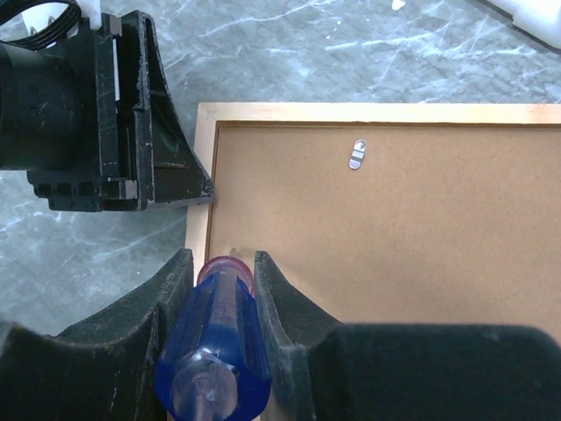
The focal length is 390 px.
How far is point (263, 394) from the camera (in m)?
0.08
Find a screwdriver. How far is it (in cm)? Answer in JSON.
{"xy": [211, 376], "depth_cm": 8.2}
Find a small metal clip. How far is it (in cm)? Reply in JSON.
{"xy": [360, 145], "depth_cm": 27.2}
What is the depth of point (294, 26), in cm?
31.2
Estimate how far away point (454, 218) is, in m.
0.25
